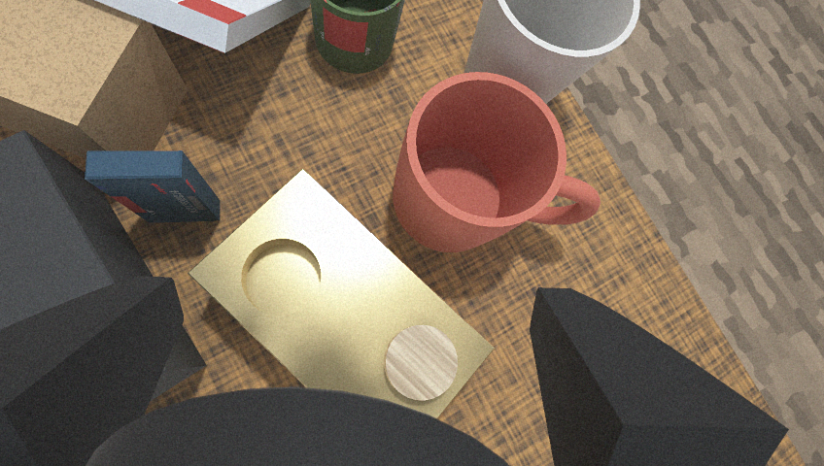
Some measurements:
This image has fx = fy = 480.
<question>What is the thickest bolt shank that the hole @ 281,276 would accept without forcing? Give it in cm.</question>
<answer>3.3</answer>
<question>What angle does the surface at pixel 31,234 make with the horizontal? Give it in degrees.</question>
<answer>0</answer>
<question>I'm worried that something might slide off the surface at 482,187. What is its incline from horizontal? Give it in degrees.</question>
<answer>0</answer>
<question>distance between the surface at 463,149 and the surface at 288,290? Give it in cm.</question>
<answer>13.0</answer>
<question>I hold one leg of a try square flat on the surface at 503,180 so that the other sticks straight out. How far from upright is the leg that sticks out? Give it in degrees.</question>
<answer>86</answer>
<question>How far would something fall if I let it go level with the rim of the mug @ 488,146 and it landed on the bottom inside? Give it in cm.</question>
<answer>6.9</answer>
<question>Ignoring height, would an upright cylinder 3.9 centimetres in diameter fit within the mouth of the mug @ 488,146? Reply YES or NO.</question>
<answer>YES.</answer>
